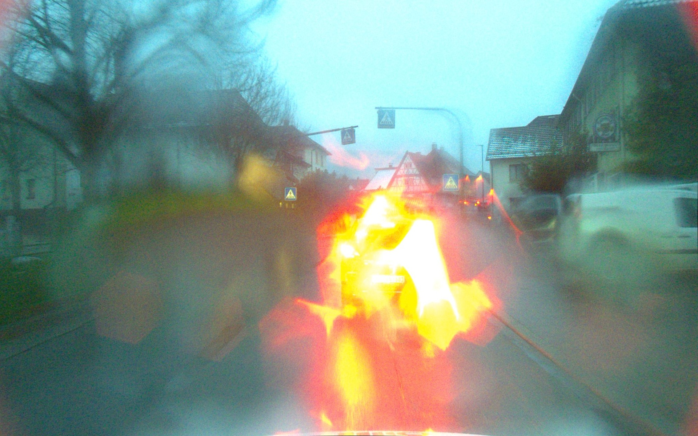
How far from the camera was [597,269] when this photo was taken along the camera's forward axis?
1138cm

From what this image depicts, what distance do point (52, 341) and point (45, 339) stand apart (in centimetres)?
27

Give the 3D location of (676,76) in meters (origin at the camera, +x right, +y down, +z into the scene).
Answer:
(10.94, -4.46, 19.96)

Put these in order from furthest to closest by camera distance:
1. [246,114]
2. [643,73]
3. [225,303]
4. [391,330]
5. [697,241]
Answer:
[246,114] → [643,73] → [697,241] → [225,303] → [391,330]

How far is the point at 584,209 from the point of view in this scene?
11355 millimetres

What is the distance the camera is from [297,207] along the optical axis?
120 feet

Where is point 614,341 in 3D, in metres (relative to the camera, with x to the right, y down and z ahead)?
(3.04, 1.42, 6.87)

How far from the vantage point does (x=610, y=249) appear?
11.2m

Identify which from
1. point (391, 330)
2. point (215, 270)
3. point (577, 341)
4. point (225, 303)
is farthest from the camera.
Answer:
point (215, 270)

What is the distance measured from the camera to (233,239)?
767 inches

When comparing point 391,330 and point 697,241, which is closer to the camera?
point 391,330

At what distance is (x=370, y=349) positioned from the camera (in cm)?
928

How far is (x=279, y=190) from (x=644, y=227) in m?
27.4

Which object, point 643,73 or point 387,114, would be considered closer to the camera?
point 643,73

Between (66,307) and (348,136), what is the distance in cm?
2678

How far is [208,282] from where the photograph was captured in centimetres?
1315

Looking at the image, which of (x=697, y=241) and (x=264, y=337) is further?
(x=697, y=241)

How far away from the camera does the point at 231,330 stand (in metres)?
7.55

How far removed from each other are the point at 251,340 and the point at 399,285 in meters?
3.00

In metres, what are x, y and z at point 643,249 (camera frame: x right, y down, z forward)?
(5.46, 0.64, 11.09)

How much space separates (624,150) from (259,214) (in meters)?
28.8

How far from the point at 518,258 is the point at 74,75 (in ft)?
42.4

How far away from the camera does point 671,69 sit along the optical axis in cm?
2016
